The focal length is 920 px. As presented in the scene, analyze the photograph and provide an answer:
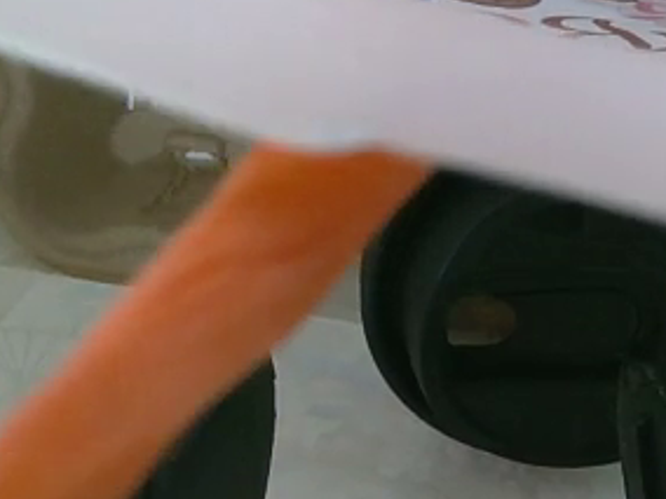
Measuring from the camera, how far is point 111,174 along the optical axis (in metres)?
0.283

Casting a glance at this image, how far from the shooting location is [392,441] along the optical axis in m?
0.220

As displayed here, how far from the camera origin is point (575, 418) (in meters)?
0.194

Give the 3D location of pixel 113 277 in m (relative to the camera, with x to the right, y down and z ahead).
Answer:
(-0.062, 0.008, 0.274)

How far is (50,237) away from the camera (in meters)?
0.278

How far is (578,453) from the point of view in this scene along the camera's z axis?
0.647 ft

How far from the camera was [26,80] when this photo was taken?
10.59 inches

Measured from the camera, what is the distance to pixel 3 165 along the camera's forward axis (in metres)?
0.272

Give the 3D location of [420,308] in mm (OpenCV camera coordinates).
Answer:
(18, 12, 184)

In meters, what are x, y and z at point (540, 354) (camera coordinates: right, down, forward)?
(0.044, 0.022, 0.189)

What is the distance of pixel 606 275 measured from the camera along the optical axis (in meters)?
0.181

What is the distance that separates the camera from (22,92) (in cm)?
26.9
